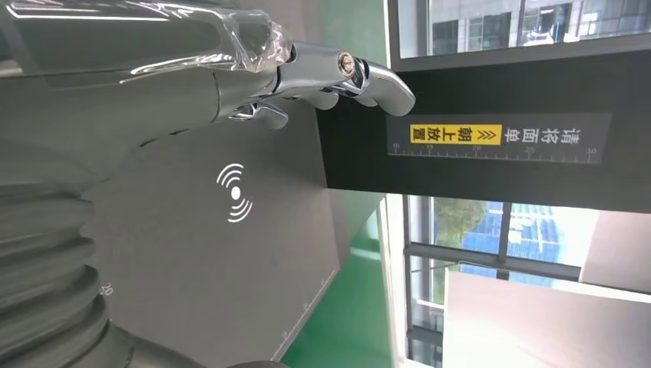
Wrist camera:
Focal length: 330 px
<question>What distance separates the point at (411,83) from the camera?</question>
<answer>About 34.1 cm from the camera.</answer>
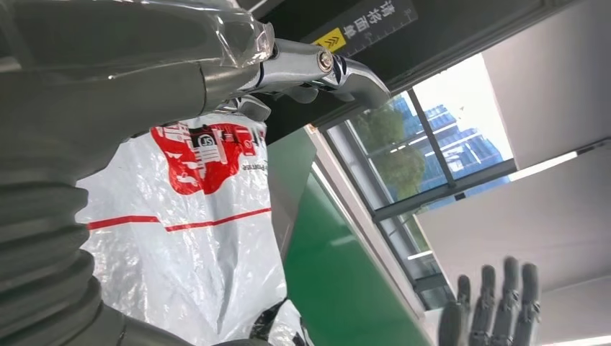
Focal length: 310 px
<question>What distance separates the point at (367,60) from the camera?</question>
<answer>About 36.7 cm from the camera.</answer>
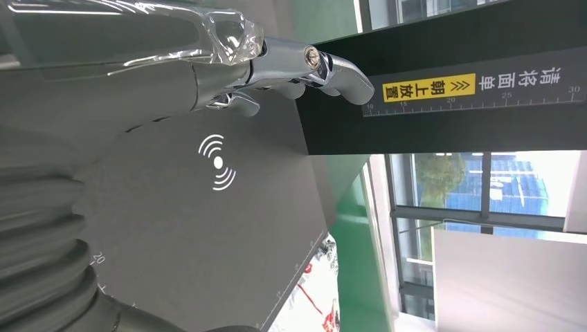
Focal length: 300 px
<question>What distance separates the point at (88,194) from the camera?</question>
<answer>About 17.8 cm from the camera.</answer>
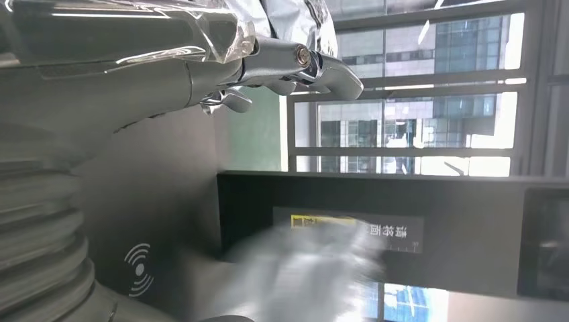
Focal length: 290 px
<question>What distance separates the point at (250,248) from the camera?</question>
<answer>About 43.6 cm from the camera.</answer>
